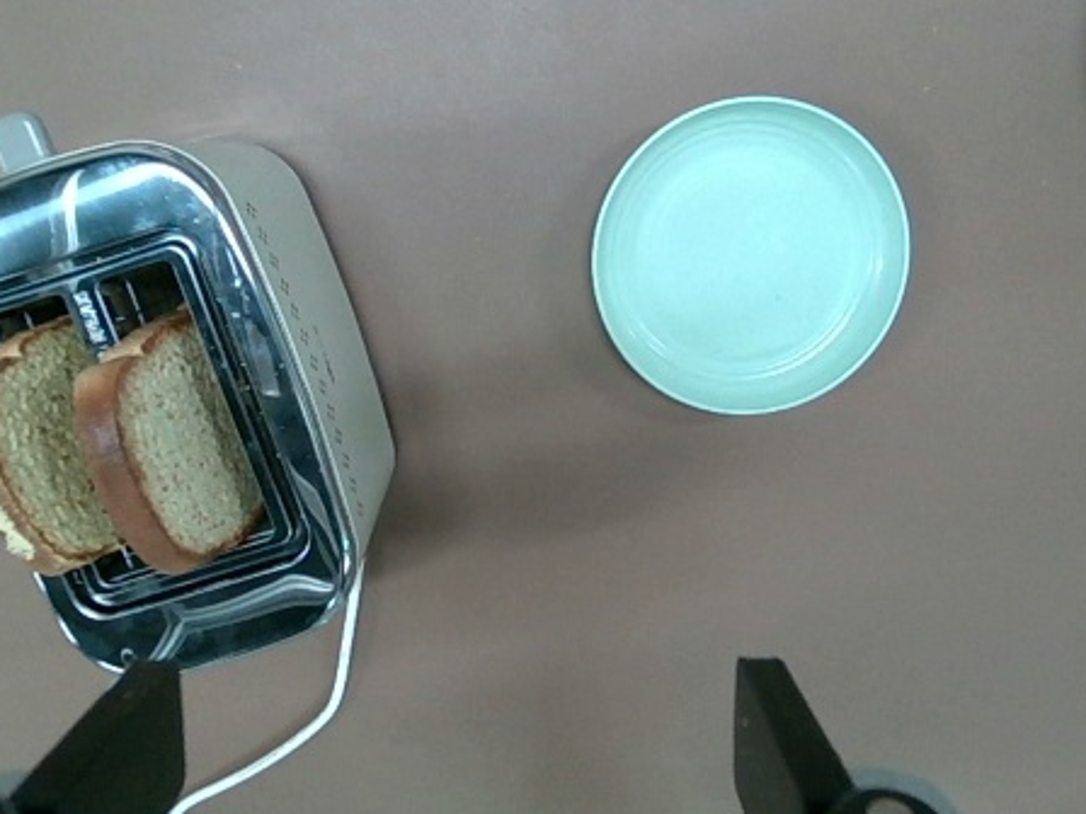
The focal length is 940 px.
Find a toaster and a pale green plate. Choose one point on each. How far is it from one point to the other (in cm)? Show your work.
Toaster: at (311, 337), depth ≈ 47.2 cm
Pale green plate: at (752, 253), depth ≈ 59.8 cm
Gap in the image plane ≈ 25.8 cm
Depth gap = 59.8 - 47.2 = 12.6 cm
Total distance = sqrt(gap in the image plane^2 + depth gap^2) = sqrt(25.8^2 + 12.6^2) = 28.7 cm
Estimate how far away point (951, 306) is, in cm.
61.3
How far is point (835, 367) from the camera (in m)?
0.603
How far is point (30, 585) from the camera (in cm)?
63.7
